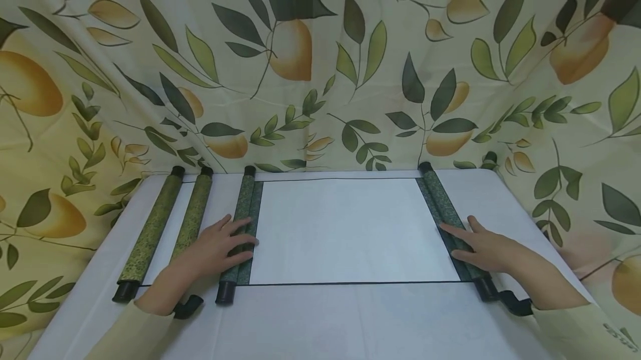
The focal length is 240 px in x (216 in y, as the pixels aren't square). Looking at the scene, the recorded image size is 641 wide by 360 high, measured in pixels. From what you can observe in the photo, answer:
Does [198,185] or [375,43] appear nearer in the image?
[375,43]

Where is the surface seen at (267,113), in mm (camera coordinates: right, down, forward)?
(-96, -166, 538)

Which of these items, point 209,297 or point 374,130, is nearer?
point 209,297

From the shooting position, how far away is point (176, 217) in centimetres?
57.8

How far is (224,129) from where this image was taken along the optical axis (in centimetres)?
56.7

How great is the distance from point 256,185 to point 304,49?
0.387m

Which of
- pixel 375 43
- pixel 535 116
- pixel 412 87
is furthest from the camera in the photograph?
pixel 535 116

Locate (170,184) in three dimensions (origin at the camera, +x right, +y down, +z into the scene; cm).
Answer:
(-36.8, 1.3, 63.3)

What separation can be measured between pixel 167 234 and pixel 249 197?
0.203 meters

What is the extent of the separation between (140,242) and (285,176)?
37.3 centimetres

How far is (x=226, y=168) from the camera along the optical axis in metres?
0.681

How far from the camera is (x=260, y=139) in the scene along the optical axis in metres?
0.597

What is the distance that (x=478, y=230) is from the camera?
1.588 ft

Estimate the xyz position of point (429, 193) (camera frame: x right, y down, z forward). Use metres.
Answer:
(0.310, 0.037, 0.622)

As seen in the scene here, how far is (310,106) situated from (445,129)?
33.2 centimetres

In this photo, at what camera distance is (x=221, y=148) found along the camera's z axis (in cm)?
62.0

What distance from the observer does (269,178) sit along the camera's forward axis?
0.679 m

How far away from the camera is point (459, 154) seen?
0.652m

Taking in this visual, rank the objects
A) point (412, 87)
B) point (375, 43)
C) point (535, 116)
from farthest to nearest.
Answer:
point (535, 116)
point (412, 87)
point (375, 43)

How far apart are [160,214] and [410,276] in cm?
57.7

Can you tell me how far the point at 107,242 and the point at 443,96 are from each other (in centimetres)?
82.6

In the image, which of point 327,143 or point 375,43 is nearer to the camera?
point 375,43

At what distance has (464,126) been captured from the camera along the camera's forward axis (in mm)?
562
